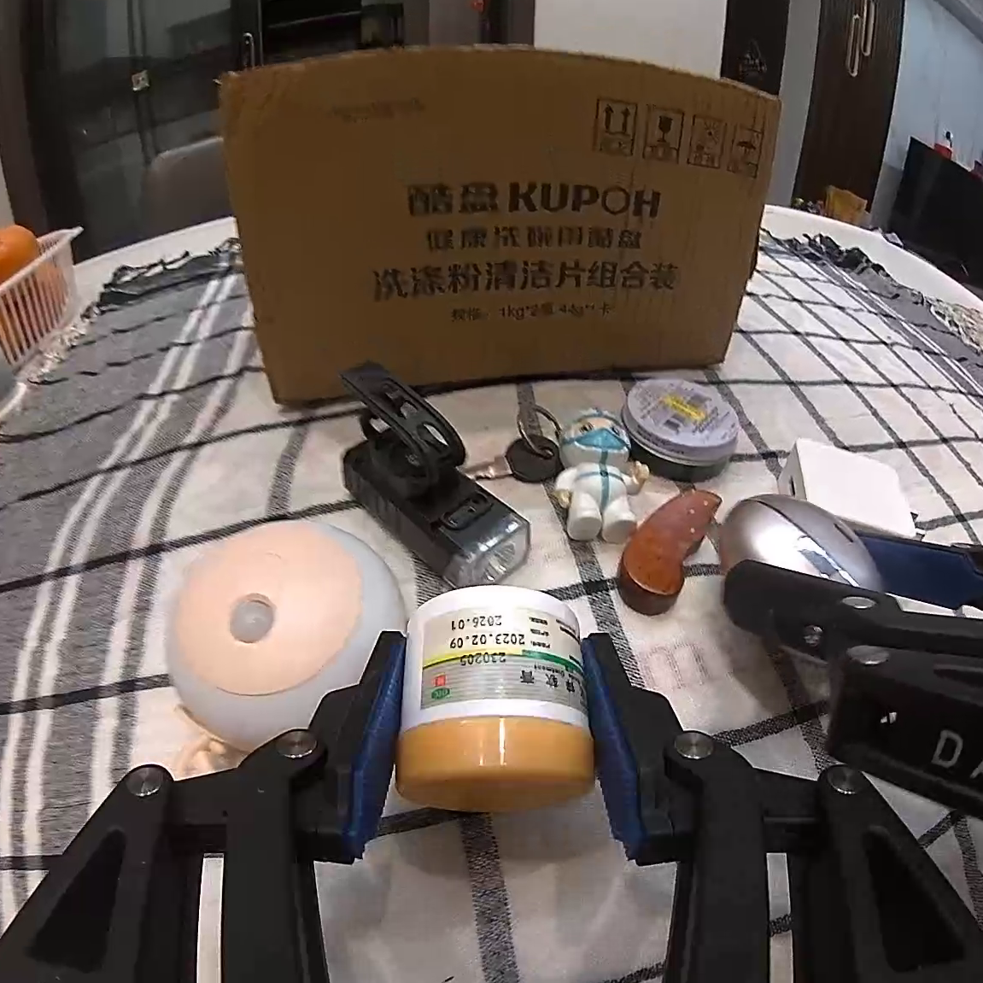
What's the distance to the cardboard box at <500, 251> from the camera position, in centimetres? 19 cm
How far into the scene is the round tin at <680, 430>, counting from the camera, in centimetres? 19 cm
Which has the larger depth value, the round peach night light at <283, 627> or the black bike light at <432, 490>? the black bike light
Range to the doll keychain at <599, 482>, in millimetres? 175 mm
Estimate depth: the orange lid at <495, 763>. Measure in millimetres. 83 mm
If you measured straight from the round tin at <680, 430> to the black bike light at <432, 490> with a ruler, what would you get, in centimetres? 10 cm
